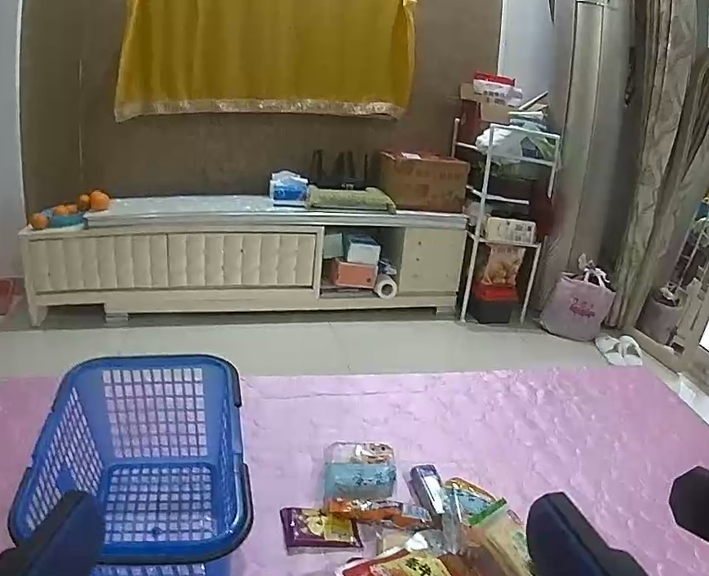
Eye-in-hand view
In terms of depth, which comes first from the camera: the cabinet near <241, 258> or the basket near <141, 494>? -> Closer: the basket
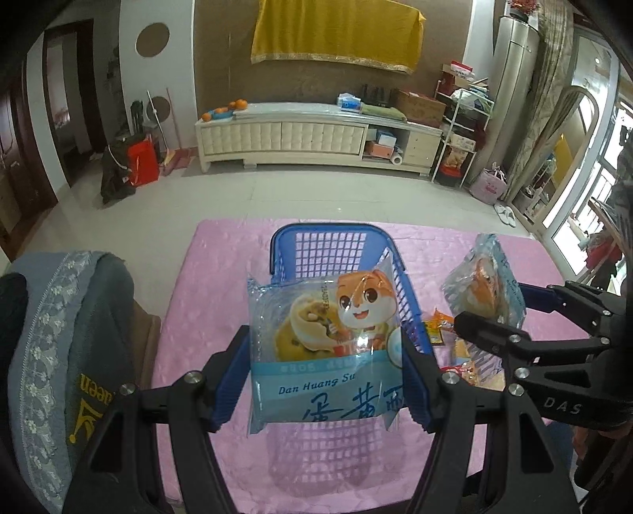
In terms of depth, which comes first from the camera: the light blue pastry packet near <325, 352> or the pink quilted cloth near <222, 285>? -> Closer: the light blue pastry packet
